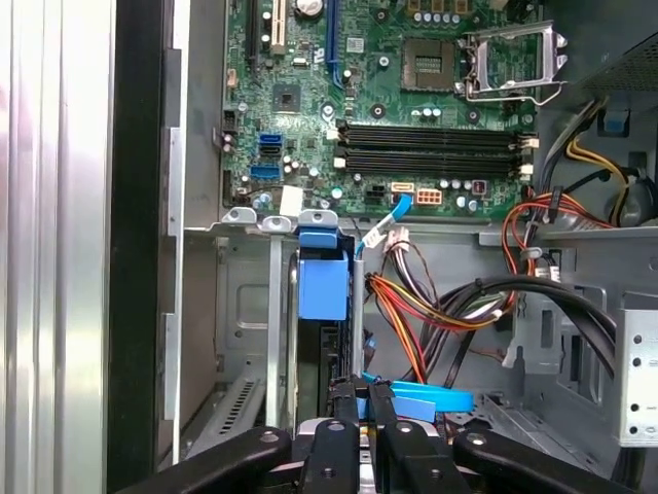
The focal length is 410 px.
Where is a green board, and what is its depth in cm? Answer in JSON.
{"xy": [373, 38], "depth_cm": 31.6}
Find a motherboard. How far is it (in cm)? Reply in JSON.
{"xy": [348, 110], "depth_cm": 31.6}
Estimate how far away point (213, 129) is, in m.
0.293
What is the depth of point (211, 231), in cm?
18.7
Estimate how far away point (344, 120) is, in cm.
29.6
